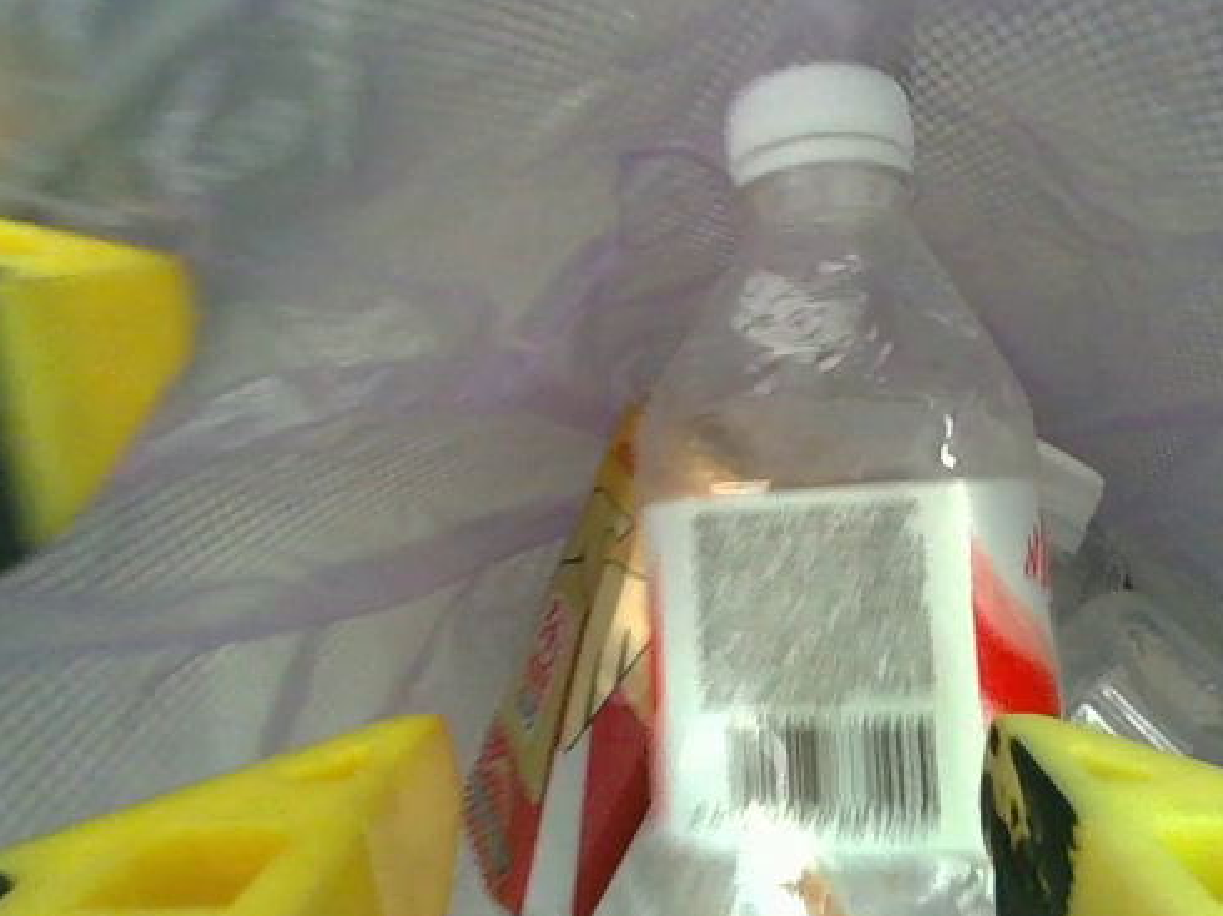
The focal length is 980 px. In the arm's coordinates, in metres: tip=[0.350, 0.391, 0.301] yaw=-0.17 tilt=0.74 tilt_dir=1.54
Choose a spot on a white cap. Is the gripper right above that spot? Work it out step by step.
White cap: pixel (822, 123)
Going straight down, the gripper lands at: (754, 741)
Gap right in the image: about 0.013 m
Gap up in the image: about 0.096 m
Image right, in the arm's axes = (cos(yaw), sin(yaw)) = (cos(-0.17), sin(-0.17)) = (0.986, -0.169)
Image up, in the arm's axes = (-sin(yaw), cos(yaw)) = (0.169, 0.986)
Move = gap right * image right + gap up * image up = 0.013 * (0.986, -0.169) + 0.096 * (0.169, 0.986) = (0.029, 0.092) m
Goal = tip + move = (0.350, 0.391) + (0.029, 0.092) = (0.379, 0.483) m
Length of the move = sqrt(0.029^2 + 0.092^2) = 0.096 m
Lined up (within 0.02 m)? 0.096 >= 0.02, so no
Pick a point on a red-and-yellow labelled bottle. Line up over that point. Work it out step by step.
Red-and-yellow labelled bottle: pixel (572, 722)
Going straight down, the gripper lands at: (754, 741)
Gap right in the image: about -0.054 m
Gap up in the image: about -0.002 m
Image right, in the arm's axes = (cos(yaw), sin(yaw)) = (cos(-0.17), sin(-0.17)) = (0.986, -0.169)
Image up, in the arm's axes = (-sin(yaw), cos(yaw)) = (0.169, 0.986)
Move = gap right * image right + gap up * image up = -0.054 * (0.986, -0.169) + (-0.002) * (0.169, 0.986) = (-0.054, 0.007) m
Goal = tip + move = (0.350, 0.391) + (-0.054, 0.007) = (0.296, 0.398) m
Length of the move = sqrt((-0.054)^2 + 0.007^2) = 0.054 m
Lined up before the move (within 0.02 m)? 0.054 >= 0.02, so no
